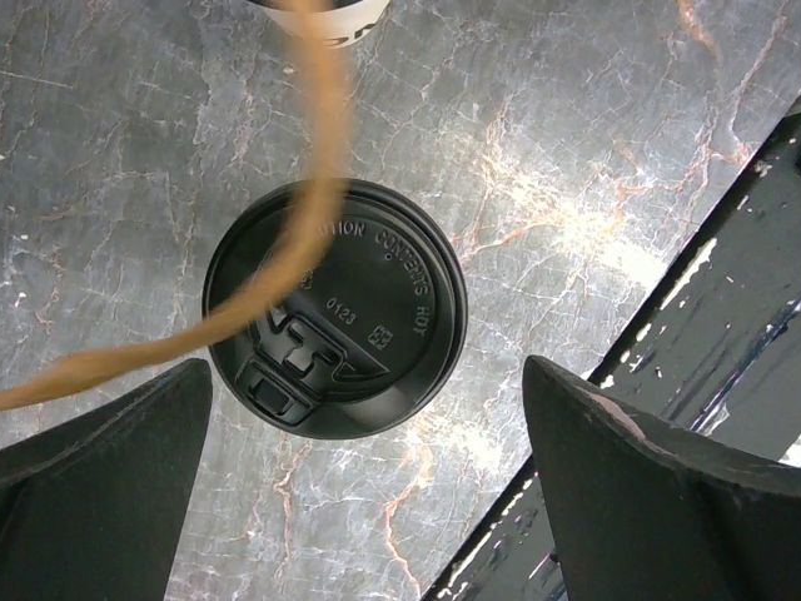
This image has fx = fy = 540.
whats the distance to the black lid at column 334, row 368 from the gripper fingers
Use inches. 1.1 inches
